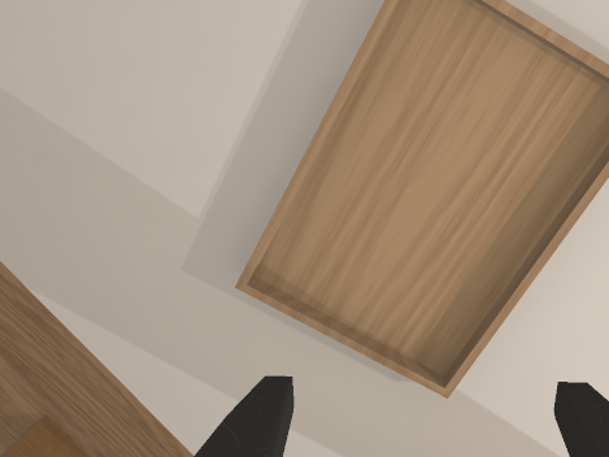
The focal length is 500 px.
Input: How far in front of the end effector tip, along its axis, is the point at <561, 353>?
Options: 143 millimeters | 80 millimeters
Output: 143 millimeters
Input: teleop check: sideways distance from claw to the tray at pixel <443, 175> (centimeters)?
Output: Right 1.9 centimeters.
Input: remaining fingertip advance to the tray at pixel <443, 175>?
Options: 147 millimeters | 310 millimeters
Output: 147 millimeters
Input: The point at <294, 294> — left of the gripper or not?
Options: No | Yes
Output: Yes
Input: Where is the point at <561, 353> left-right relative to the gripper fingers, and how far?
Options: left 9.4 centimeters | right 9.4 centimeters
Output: right 9.4 centimeters
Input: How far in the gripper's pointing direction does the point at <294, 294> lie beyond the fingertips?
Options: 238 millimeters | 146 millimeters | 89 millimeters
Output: 146 millimeters
